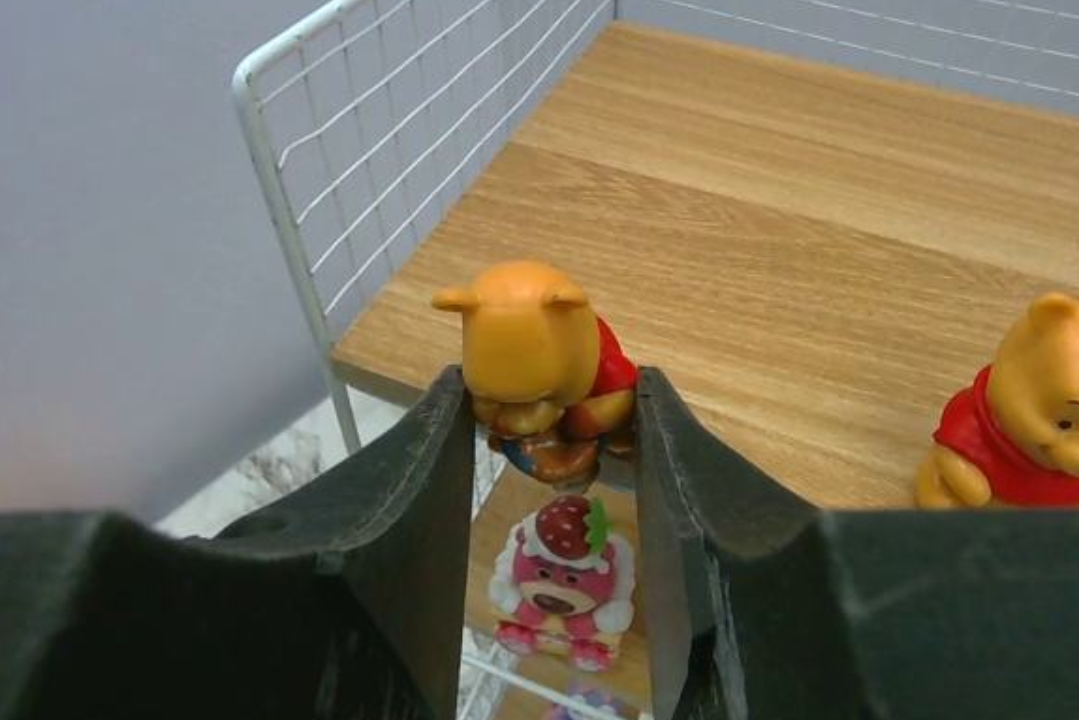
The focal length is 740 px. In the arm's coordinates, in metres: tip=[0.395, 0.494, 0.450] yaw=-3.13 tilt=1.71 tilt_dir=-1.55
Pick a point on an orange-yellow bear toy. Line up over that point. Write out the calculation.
Orange-yellow bear toy: at (551, 380)
Where the gripper would land: (553, 708)
Gap right in the image: about 0.000 m
Gap up in the image: about -0.022 m, ignoring height (the point only appears above the landing spot because of the viewpoint)
Image right, in the arm's axes = (cos(yaw), sin(yaw)) = (cos(-3.13), sin(-3.13)) = (-1.000, -0.012)
Image up, in the arm's axes = (-sin(yaw), cos(yaw)) = (0.012, -1.000)
Move = gap right * image right + gap up * image up = 0.000 * (-1.000, -0.012) + (-0.022) * (0.012, -1.000) = (0.000, 0.022) m
Target = tip + move = (0.395, 0.494) + (0.000, 0.022) = (0.395, 0.516) m
Distance to move = sqrt(0.000^2 + 0.022^2) = 0.022 m
Lined up already (within 0.02 m)? 0.022 >= 0.02, so no
